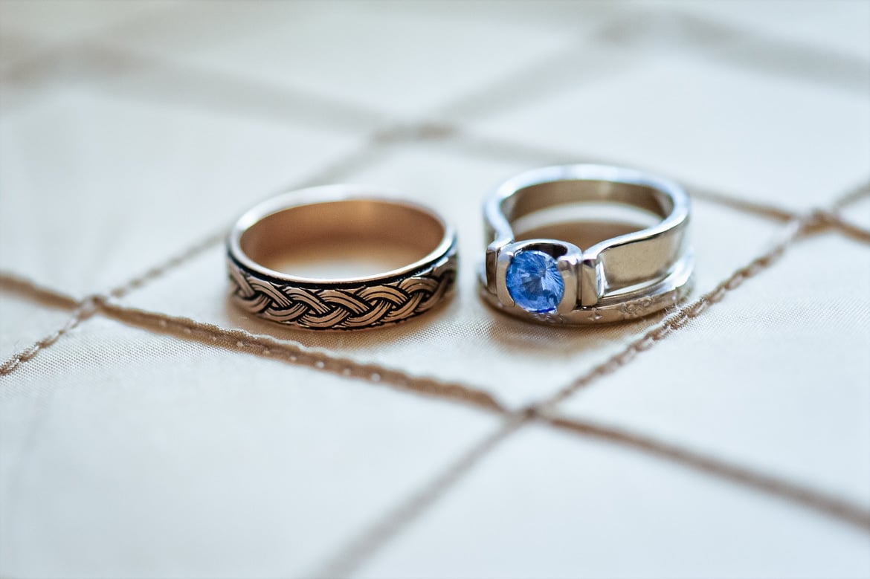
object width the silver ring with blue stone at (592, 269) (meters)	0.02
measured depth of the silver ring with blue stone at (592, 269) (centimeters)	14
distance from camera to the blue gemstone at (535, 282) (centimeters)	14
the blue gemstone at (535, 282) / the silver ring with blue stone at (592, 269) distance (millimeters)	6
